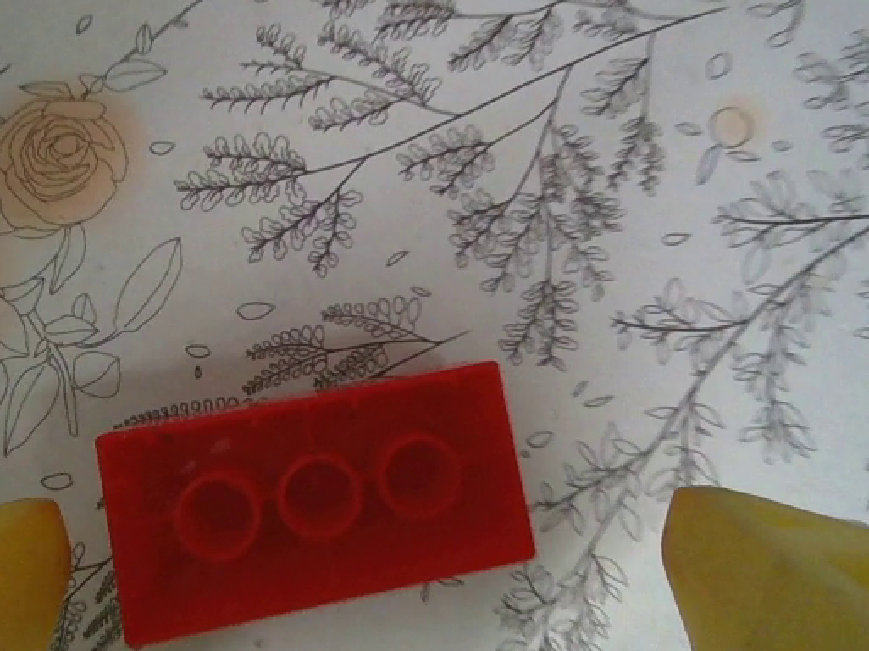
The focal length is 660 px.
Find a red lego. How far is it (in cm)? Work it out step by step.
Location: (268, 509)
Edge pixels: (112, 542), (517, 465)
Size in pixels = √((517 - 112)² + (542 - 465)²) = 412 px
Physical size ≈ 6.3 cm
Depth = focal length × physical size / size in pixels = 660 × 6.3 / 412 = 10.1 cm
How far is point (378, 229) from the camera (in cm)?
13.1
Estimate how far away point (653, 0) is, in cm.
14.1
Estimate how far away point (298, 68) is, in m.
0.133
